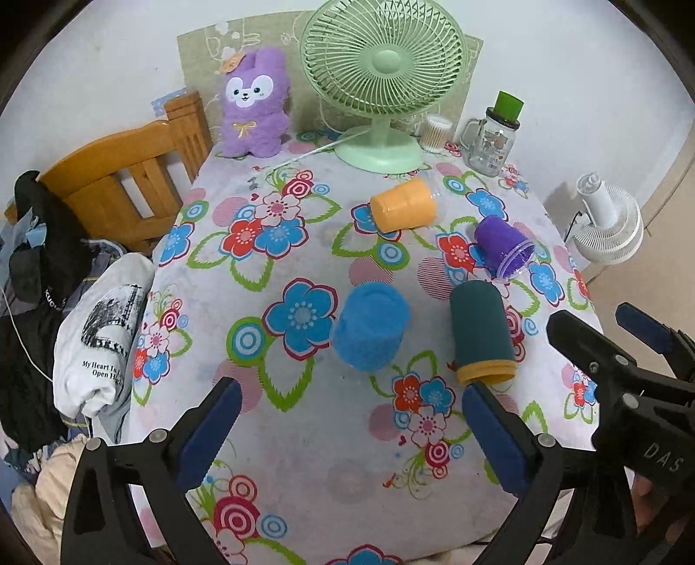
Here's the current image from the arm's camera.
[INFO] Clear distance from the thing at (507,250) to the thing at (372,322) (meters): 0.166 m
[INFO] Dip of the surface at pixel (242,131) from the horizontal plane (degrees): 80°
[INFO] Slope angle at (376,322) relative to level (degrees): 3°
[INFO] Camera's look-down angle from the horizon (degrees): 58°
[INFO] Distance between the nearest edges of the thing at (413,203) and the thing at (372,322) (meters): 0.129 m
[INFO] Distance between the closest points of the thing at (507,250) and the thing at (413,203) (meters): 0.065 m
